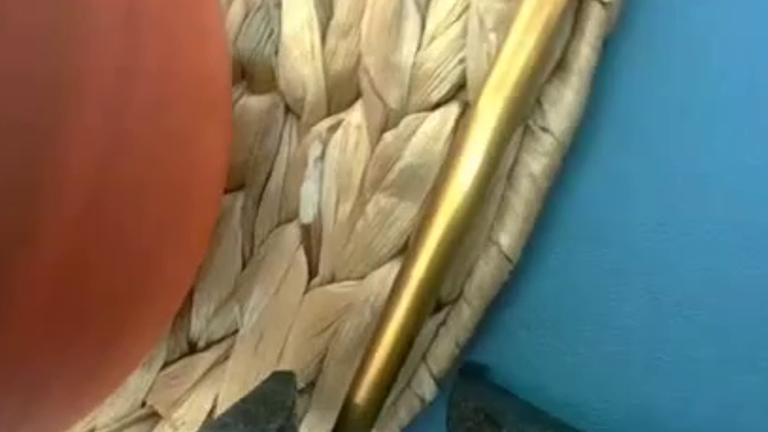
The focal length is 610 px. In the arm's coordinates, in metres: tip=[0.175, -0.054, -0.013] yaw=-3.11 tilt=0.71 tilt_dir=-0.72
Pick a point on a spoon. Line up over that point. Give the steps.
Spoon: pixel (450, 229)
Where the gripper would land: (367, 391)
Error right in the image ≈ 0.024 m
Error up in the image ≈ 0.023 m
Image right, in the arm's axes = (cos(yaw), sin(yaw)) = (cos(-3.11), sin(-3.11)) = (-1.000, -0.032)
Image up, in the arm's axes = (-sin(yaw), cos(yaw)) = (0.032, -1.000)
Move = error right * image right + error up * image up = 0.024 * (-1.000, -0.032) + 0.023 * (0.032, -1.000) = (-0.023, -0.024) m
Target = tip + move = (0.175, -0.054) + (-0.023, -0.024) = (0.152, -0.078) m
Distance to move = sqrt((-0.023)^2 + (-0.024)^2) = 0.033 m
Lined up already (within 0.02 m)? 0.033 >= 0.02, so no
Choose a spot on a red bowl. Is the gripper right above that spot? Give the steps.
Red bowl: pixel (27, 193)
Where the gripper would land: (367, 391)
Error right in the image ≈ 0.003 m
Error up in the image ≈ 0.021 m
Image right, in the arm's axes = (cos(yaw), sin(yaw)) = (cos(-3.11), sin(-3.11)) = (-1.000, -0.032)
Image up, in the arm's axes = (-sin(yaw), cos(yaw)) = (0.032, -1.000)
Move = error right * image right + error up * image up = 0.003 * (-1.000, -0.032) + 0.021 * (0.032, -1.000) = (-0.002, -0.021) m
Target = tip + move = (0.175, -0.054) + (-0.002, -0.021) = (0.173, -0.075) m
Distance to move = sqrt((-0.002)^2 + (-0.021)^2) = 0.021 m
Lined up (within 0.02 m)? 0.021 >= 0.02, so no
